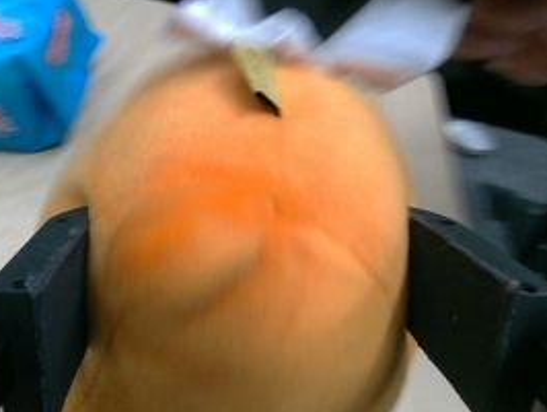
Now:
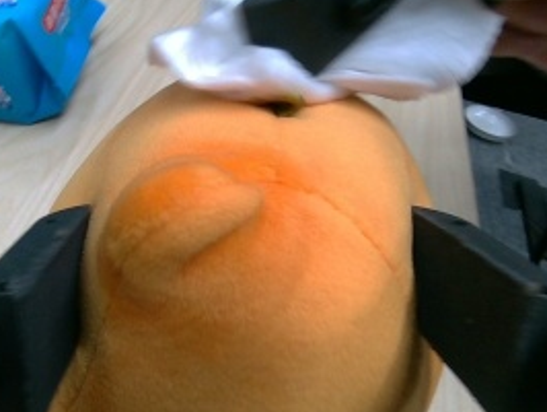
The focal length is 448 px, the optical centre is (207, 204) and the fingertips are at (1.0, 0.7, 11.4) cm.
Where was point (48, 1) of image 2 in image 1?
[50, 35]
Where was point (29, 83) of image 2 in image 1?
[33, 114]
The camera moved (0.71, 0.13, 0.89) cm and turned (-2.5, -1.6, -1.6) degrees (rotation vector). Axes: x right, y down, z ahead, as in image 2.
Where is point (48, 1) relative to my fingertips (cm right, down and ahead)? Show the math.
Match in image 1: (50, 35)
Lens distortion: small
With the camera's turn undone = (50, 35) rotated by (2.5, 1.6, 1.6) degrees = (66, 10)
Parallax in x = 66 − 48 = 18 px
Pixels from centre = 66 − 207 = -141 px
Depth = (focal length × move right − pixels from centre × move ahead) / parallax = (448 × 0.71 − (-141) × 0.89) / 18 = (318.08 − (-125.49)) / 18 = 443.57 / 18 = 24.6 cm
Right of the camera = (x − centre x) × depth / focal length = (48 − 207) × 24.6 / 448 = -8.7 cm
Down from the camera = (y − centre y) × depth / focal length = (1 − 204) × 24.6 / 448 = -11.1 cm
From the fingertips = (right, down, depth) − fingertips = (-8.7, -11.1, 24.6) − (1.0, 0.7, 11.4) = (-9.7, -11.8, 13.2) cm
Would the fingertips close on that exact spot? no
